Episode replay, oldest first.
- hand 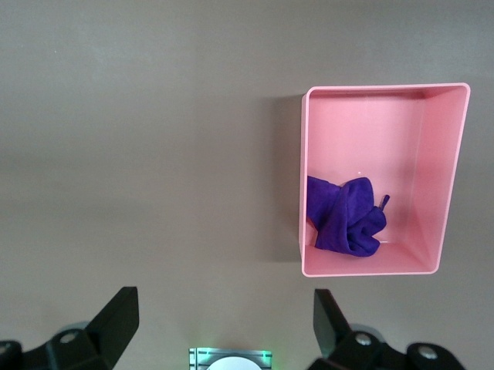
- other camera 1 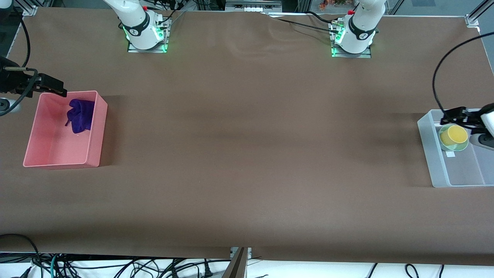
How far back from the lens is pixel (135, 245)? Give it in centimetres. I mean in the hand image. Depth: 62.6 centimeters.
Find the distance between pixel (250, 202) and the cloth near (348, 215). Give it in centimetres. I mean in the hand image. That's roughly 18.9 centimeters.
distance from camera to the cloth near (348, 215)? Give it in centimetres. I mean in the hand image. Roughly 56.3 centimeters from the viewpoint.
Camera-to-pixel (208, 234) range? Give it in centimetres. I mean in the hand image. 61.6 centimeters from the camera.
